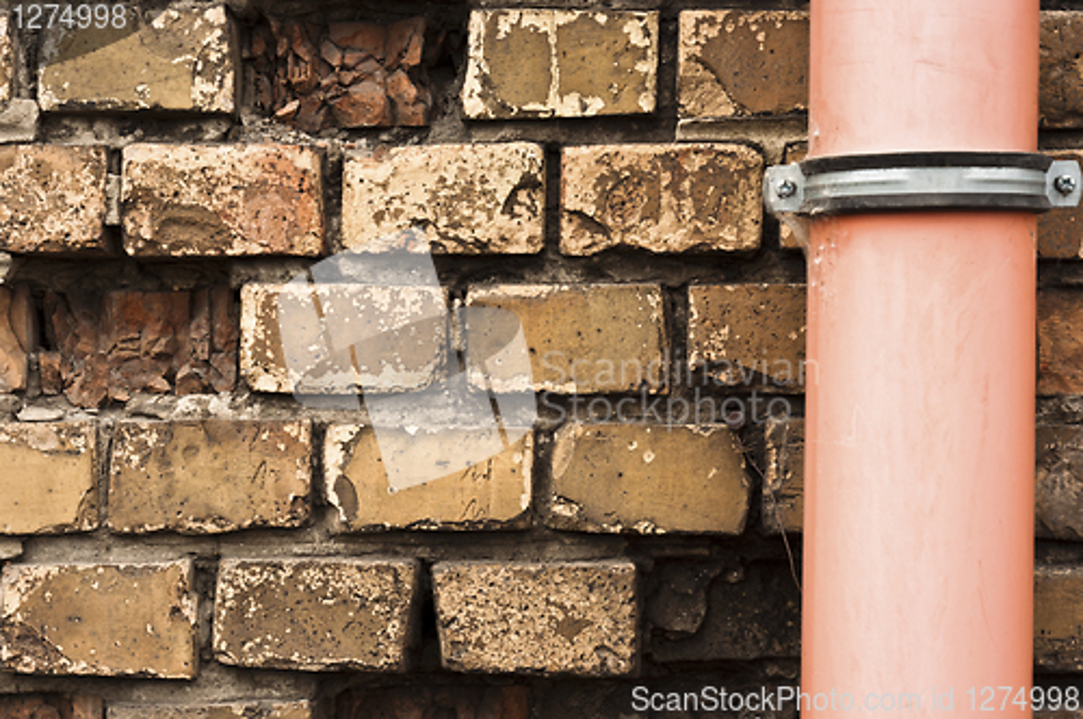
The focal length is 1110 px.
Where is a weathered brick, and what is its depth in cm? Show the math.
Pixel: (434, 497)
Edges: (325, 473), (531, 486)
Apparent span = √((531 − 325)² + (486 − 473)²) = 206 px
True span ≈ 12.3 cm
Distance = focal length × true span / apparent span = 1110 × 12.3 / 206 = 66.3 cm
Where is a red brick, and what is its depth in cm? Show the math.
Pixel: (222, 200)
Edges: (124, 198), (321, 202)
Apparent span = √((321 − 124)² + (202 − 198)²) = 197 px
True span ≈ 11.7 cm
Distance = focal length × true span / apparent span = 1110 × 11.7 / 197 = 65.9 cm
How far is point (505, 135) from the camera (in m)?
0.666
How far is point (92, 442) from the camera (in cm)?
66.9
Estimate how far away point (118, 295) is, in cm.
69.1
